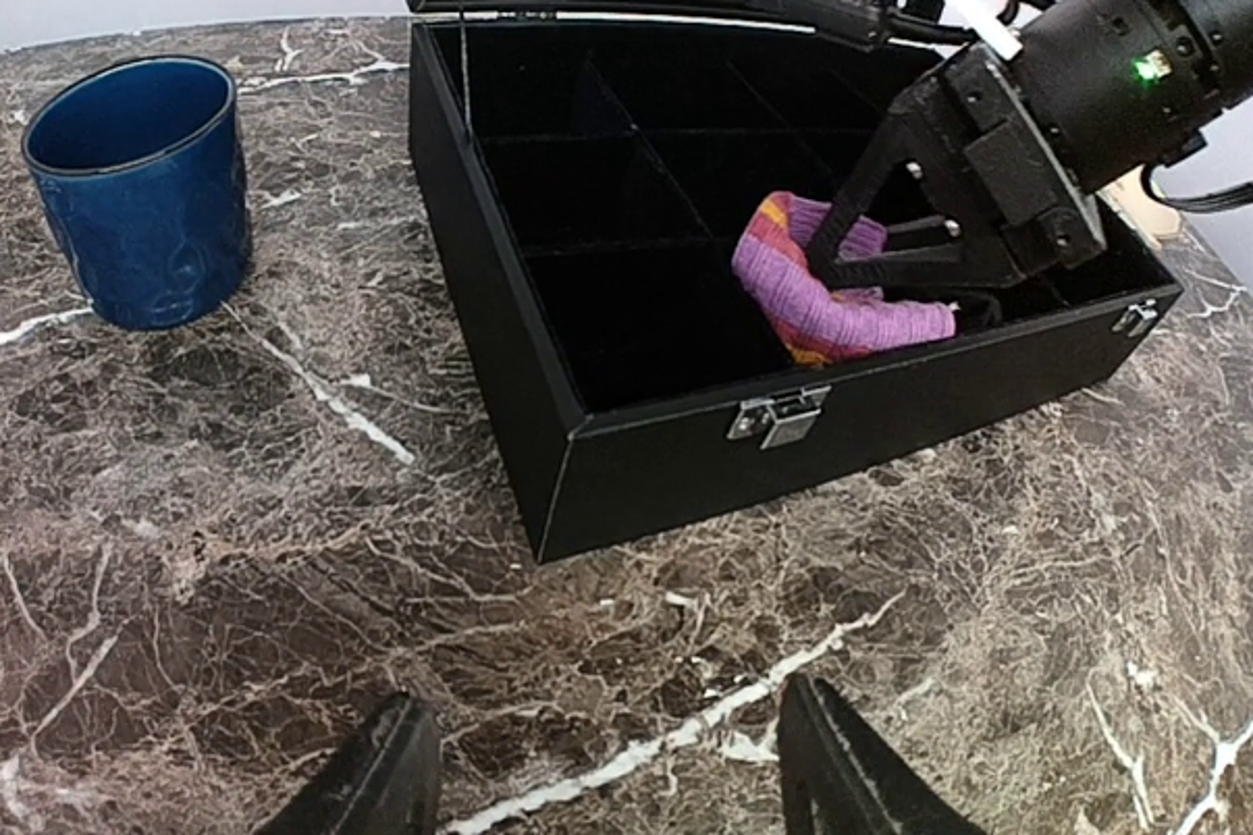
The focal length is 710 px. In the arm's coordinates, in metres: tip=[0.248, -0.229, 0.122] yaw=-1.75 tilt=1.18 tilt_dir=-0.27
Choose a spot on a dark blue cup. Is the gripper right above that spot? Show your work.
Dark blue cup: pixel (146, 227)
Spot straight below the gripper: (527, 803)
Offset right in the image: about -0.153 m
Offset up in the image: about 0.157 m
Image right, in the arm's axes = (cos(yaw), sin(yaw)) = (cos(-1.75), sin(-1.75)) = (-0.178, -0.984)
Image up, in the arm's axes = (-sin(yaw), cos(yaw)) = (0.984, -0.178)
Move = offset right * image right + offset up * image up = -0.153 * (-0.178, -0.984) + 0.157 * (0.984, -0.178) = (0.182, 0.123) m
New position = tip + move = (0.248, -0.229) + (0.182, 0.123) = (0.430, -0.106) m
Distance to move = sqrt(0.182^2 + 0.123^2) = 0.220 m
Lined up (within 0.02 m)? 0.220 >= 0.02, so no
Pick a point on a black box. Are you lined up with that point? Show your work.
Black box: pixel (649, 408)
Spot straight below the gripper: (527, 803)
Offset right in the image: about 0.019 m
Offset up in the image: about 0.087 m
Image right, in the arm's axes = (cos(yaw), sin(yaw)) = (cos(-1.75), sin(-1.75)) = (-0.178, -0.984)
Image up, in the arm's axes = (-sin(yaw), cos(yaw)) = (0.984, -0.178)
Move = offset right * image right + offset up * image up = 0.019 * (-0.178, -0.984) + 0.087 * (0.984, -0.178) = (0.082, -0.034) m
New position = tip + move = (0.248, -0.229) + (0.082, -0.034) = (0.330, -0.263) m
Distance to move = sqrt(0.082^2 + (-0.034)^2) = 0.089 m
Lined up (within 0.02 m)? 0.089 >= 0.02, so no
